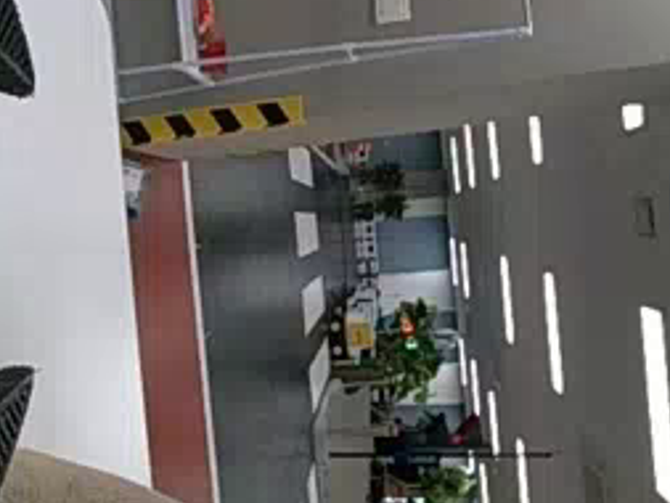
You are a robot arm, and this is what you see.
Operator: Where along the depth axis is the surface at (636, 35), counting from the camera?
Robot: 204cm
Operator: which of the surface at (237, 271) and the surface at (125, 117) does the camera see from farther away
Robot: the surface at (237, 271)
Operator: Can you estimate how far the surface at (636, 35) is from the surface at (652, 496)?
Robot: 352cm
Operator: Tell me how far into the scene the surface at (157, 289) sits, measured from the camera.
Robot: 263cm
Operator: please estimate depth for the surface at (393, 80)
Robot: 213cm
